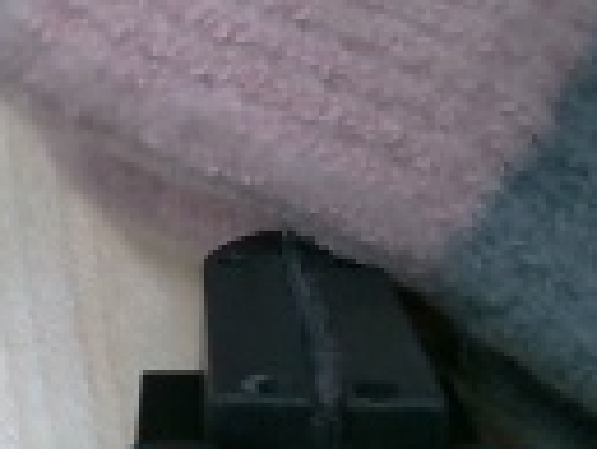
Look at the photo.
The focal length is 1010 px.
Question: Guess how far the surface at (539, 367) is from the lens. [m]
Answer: ~0.106 meters.

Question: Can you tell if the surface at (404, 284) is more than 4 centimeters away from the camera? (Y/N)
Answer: Y.

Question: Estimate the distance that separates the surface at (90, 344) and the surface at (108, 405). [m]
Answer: ~0.008 meters.

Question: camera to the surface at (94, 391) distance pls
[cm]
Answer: ~11.9 centimeters.

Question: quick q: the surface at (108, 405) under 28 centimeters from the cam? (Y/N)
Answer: Y.

